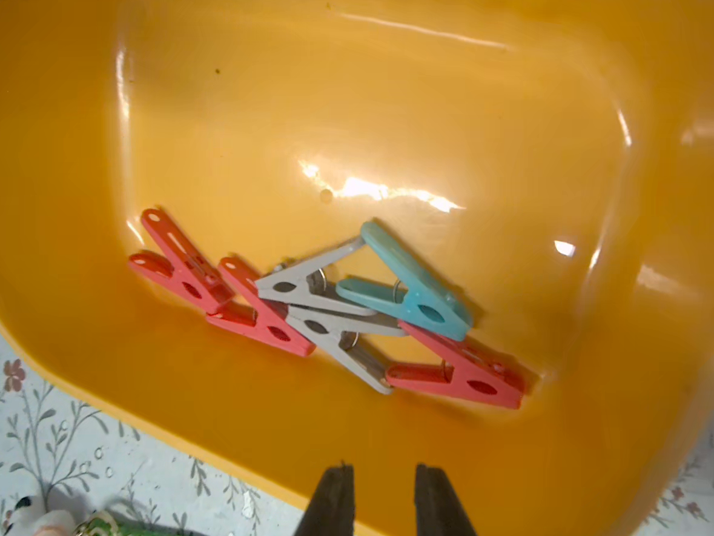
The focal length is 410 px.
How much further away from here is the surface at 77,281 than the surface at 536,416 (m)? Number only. 0.038
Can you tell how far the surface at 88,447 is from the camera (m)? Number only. 0.239
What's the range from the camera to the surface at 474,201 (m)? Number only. 0.153
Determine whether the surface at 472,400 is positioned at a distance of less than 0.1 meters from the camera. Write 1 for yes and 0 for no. 0
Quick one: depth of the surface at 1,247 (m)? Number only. 0.173
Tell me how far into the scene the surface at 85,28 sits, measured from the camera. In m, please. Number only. 0.177
